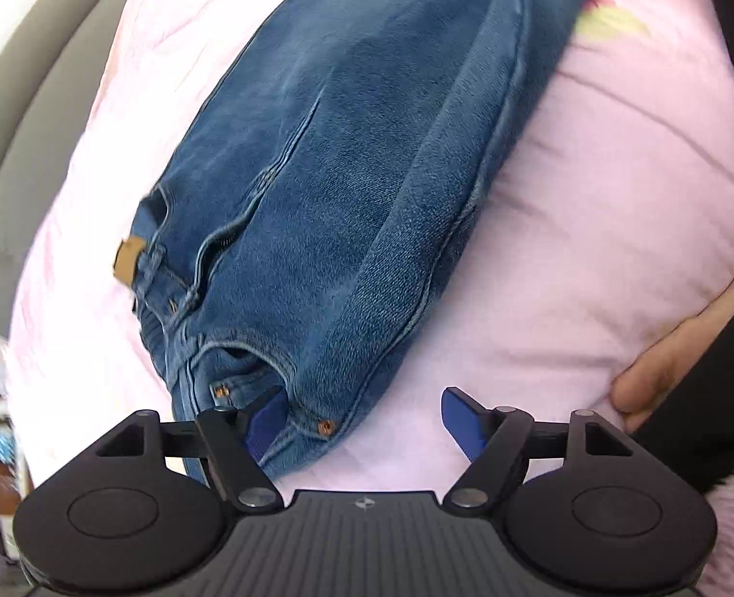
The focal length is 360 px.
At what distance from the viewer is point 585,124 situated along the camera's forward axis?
0.161 metres

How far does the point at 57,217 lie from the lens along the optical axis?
611 mm

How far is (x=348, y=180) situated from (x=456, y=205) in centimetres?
7.3

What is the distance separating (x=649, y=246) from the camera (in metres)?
0.143

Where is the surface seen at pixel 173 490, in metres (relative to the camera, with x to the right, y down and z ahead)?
(-0.038, 0.038, 0.055)

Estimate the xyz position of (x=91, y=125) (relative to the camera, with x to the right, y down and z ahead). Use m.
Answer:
(-0.709, -0.456, 0.641)

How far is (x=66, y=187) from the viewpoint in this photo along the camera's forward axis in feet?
2.057

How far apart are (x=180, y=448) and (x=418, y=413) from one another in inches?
5.06

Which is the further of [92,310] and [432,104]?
[92,310]

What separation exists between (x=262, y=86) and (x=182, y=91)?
0.220 metres

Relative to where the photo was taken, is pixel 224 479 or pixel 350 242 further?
pixel 350 242

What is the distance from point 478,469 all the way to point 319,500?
35mm

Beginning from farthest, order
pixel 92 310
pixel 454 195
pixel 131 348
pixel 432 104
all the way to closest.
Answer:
pixel 92 310 → pixel 131 348 → pixel 432 104 → pixel 454 195

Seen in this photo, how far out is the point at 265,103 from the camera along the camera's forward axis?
30.3cm

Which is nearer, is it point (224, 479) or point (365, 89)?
point (224, 479)

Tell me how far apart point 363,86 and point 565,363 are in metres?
0.215

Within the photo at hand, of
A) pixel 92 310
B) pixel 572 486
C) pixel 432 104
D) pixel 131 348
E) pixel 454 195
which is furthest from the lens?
pixel 92 310

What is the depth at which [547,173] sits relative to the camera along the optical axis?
0.561 feet

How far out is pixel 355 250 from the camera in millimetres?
195

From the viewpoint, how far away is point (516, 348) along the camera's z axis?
166 millimetres

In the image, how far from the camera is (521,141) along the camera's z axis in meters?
0.180

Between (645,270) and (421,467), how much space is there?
6.32 inches

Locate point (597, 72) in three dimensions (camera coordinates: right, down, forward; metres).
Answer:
(0.148, -0.146, 0.159)
